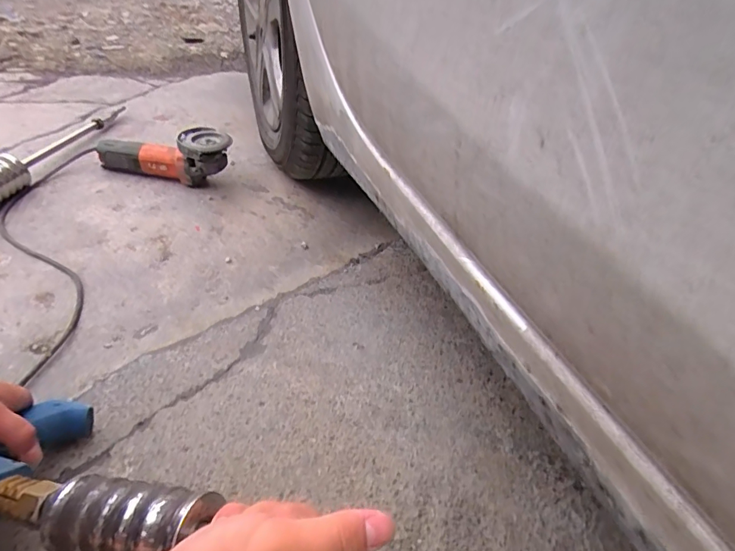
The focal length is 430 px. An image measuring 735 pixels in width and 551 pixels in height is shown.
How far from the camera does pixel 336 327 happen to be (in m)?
0.603

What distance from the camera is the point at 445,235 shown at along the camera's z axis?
288mm

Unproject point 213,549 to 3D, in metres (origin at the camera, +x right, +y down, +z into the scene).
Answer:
(-0.066, 0.118, 0.185)

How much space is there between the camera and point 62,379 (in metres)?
0.530

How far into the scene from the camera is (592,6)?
5.20 inches

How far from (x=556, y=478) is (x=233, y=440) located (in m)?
0.348

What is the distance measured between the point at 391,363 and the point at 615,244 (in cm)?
44.3

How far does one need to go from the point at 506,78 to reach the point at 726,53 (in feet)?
0.266

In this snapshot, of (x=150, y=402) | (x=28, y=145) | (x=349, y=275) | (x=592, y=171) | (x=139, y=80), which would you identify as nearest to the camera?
(x=592, y=171)

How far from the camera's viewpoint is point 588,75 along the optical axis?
137 mm

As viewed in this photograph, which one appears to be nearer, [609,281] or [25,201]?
[609,281]

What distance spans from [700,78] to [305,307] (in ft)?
1.837

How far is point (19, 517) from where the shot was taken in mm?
280

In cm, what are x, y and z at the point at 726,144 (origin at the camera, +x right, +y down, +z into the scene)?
(8.5, -3.1, 10.2)

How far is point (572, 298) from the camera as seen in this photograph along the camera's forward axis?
0.168 m

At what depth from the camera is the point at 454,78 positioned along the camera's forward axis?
20.7 centimetres

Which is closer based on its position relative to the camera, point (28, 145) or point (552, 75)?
point (552, 75)

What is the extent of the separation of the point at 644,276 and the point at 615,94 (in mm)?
54

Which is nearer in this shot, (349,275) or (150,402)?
(150,402)

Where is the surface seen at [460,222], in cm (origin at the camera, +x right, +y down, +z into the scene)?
(5.5, -3.1, 25.4)

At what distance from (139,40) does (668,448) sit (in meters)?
1.937

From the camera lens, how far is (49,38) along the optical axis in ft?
4.861

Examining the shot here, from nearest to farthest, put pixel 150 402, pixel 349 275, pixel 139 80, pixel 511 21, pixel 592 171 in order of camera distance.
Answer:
1. pixel 592 171
2. pixel 511 21
3. pixel 150 402
4. pixel 349 275
5. pixel 139 80
